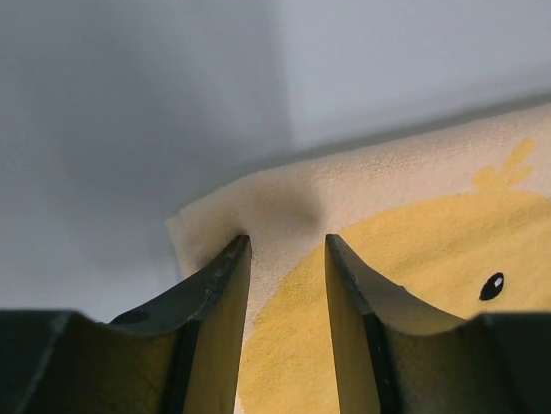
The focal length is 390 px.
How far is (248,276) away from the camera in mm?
142

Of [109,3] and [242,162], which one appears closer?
[109,3]

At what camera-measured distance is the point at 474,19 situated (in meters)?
0.153

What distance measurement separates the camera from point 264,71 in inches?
5.30

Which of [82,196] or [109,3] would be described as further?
[82,196]

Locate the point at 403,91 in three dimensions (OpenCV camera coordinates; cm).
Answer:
(5.2, -4.7, 15.7)

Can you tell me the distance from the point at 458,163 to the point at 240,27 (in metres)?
0.118

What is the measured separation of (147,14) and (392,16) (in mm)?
86

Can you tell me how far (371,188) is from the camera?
6.63 inches

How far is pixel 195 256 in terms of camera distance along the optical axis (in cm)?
15.3

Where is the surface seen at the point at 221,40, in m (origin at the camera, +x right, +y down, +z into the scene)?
(-0.017, -0.054, 0.126)

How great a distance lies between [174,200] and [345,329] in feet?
0.256

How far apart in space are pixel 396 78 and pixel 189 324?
127 millimetres

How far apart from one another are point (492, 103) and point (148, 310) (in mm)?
171

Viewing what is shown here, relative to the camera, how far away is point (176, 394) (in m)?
0.063

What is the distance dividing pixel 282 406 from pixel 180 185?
142mm

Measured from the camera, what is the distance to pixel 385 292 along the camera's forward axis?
0.297ft

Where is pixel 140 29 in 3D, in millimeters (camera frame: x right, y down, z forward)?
(-40, -53, 117)

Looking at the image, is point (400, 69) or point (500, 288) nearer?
point (400, 69)

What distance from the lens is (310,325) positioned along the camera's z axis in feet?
0.631

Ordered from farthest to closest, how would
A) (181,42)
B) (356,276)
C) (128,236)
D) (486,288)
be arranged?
(486,288) > (128,236) > (181,42) > (356,276)

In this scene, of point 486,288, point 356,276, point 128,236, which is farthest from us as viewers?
point 486,288

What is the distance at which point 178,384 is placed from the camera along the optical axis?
61 millimetres
